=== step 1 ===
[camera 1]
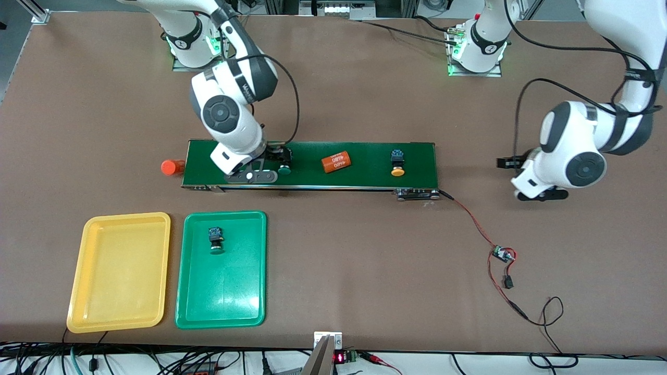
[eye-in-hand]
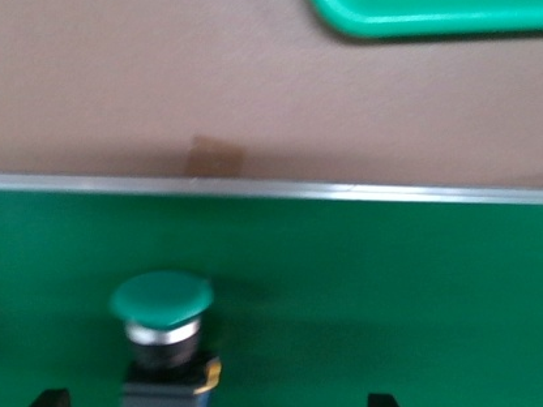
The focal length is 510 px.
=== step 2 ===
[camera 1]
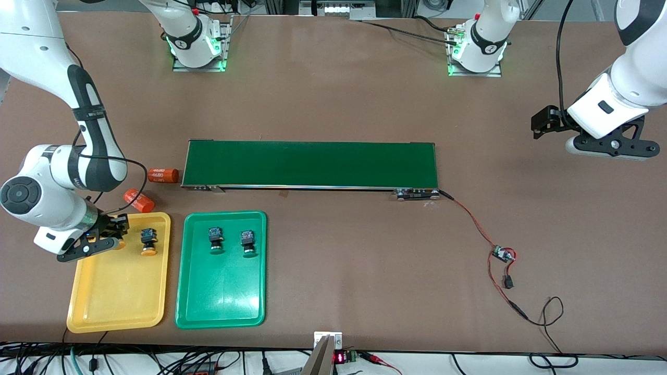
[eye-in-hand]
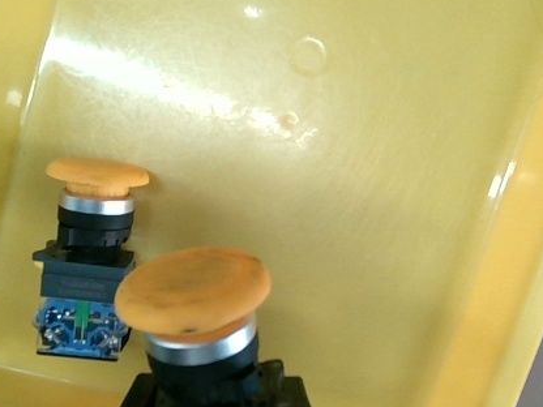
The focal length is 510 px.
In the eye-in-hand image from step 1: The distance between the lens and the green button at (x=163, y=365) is 20.1 cm.
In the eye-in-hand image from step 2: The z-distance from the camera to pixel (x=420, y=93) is 23.1 cm.
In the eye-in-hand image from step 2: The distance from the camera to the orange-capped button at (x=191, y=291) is 12.5 cm.
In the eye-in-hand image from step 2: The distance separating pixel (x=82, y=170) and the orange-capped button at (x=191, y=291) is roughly 9.6 cm.
